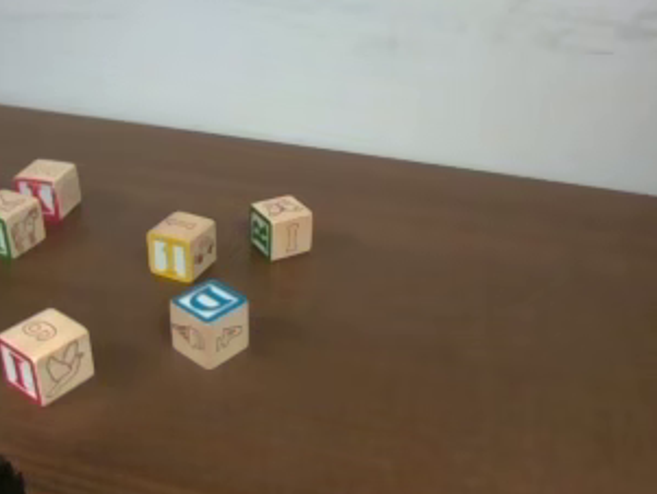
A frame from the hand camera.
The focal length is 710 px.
The point at column 164, row 403 appears at a camera distance of 14 inches.
The point at column 389, row 492 appears at a camera distance of 12 inches.
The point at column 557, row 232 appears at a camera distance of 21 inches.
The point at column 393, row 353 appears at a camera distance of 16 inches.
